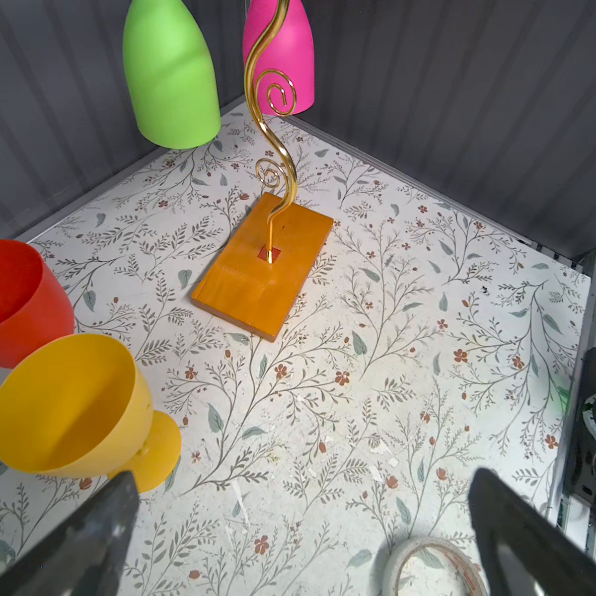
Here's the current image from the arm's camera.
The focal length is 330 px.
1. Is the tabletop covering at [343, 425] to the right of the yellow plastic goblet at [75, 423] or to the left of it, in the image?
right
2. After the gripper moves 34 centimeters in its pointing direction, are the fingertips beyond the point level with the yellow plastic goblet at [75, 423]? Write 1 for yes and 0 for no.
1
